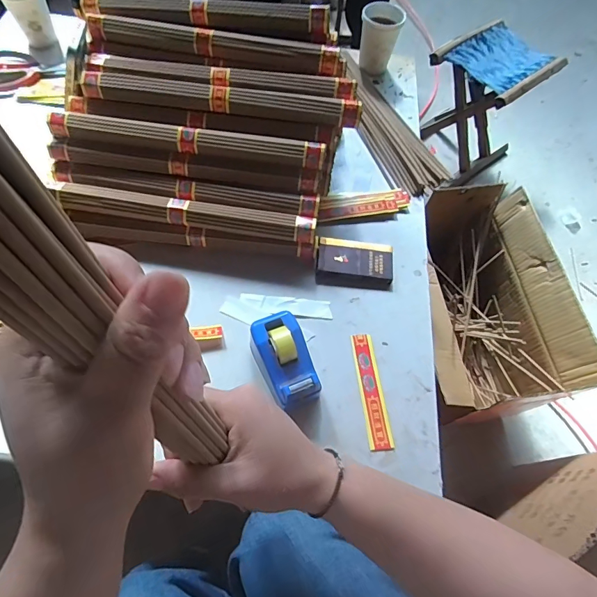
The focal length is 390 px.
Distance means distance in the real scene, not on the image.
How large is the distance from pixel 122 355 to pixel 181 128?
44.9cm

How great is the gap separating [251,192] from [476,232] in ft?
1.74

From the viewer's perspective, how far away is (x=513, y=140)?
130.9cm

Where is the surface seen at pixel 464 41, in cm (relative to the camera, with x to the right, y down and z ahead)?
(42.4, -65.9, 104.1)

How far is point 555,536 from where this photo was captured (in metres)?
0.53

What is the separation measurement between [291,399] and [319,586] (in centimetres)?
16.5

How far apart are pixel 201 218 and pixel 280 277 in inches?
5.03

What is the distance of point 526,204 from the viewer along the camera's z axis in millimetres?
781

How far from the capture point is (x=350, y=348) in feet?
1.58

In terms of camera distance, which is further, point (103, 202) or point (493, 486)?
point (493, 486)

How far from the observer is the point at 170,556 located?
67.0 cm

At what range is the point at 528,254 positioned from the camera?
2.528ft

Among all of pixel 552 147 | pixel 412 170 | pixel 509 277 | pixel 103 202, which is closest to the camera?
pixel 103 202

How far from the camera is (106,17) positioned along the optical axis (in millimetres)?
543

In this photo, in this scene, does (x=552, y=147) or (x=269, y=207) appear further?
(x=552, y=147)

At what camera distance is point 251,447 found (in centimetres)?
23.4

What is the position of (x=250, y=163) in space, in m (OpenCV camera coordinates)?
(-0.062, -0.174, 0.508)

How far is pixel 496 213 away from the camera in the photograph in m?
0.84

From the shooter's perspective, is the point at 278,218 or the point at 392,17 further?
the point at 392,17

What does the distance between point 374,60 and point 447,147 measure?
646mm

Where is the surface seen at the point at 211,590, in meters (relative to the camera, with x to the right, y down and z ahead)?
(-0.089, 0.299, 0.389)

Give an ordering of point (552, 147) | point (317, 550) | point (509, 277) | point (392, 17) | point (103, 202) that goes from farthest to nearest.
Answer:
point (552, 147) > point (509, 277) > point (392, 17) > point (103, 202) > point (317, 550)

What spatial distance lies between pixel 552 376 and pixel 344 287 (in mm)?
464
